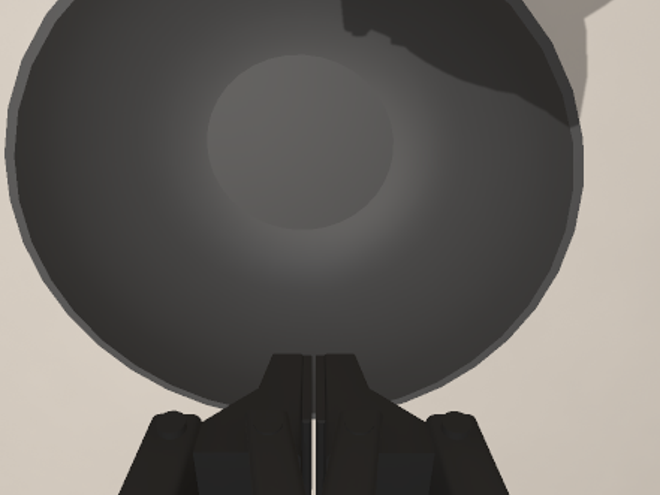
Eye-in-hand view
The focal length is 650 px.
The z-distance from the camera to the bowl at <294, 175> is 26.3cm.
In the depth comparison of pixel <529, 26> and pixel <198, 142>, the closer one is pixel <529, 26>.
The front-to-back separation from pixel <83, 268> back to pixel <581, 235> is 4.5cm.
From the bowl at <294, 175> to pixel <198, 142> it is 4.0cm.
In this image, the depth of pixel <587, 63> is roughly 24.4cm.
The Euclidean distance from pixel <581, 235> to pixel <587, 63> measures 7.4cm.
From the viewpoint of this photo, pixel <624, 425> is 33.9cm away.
